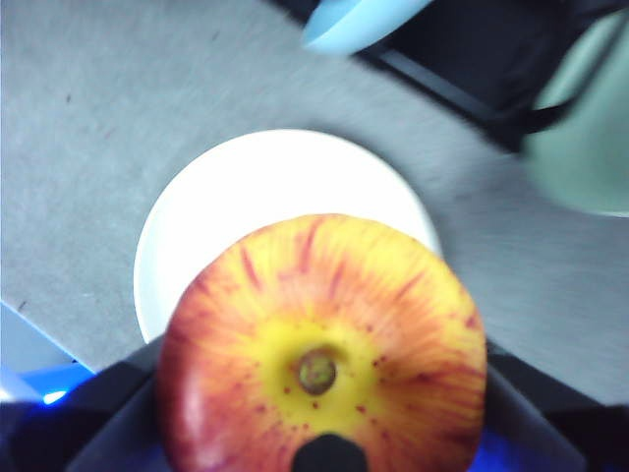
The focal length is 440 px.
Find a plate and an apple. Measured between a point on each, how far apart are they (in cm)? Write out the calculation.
Plate: pixel (275, 196), depth ≈ 31.5 cm
Apple: pixel (323, 349), depth ≈ 8.7 cm
Difference in the image plane ≈ 6.0 cm
Depth difference = 31.5 − 8.7 = 22.8 cm
Straight-line distance = √(difference in the image plane² + depth difference²) = √(6.0² + 22.8²) = 23.6 cm
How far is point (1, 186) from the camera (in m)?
0.33
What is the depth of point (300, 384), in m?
0.09
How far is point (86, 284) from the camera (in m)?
0.33
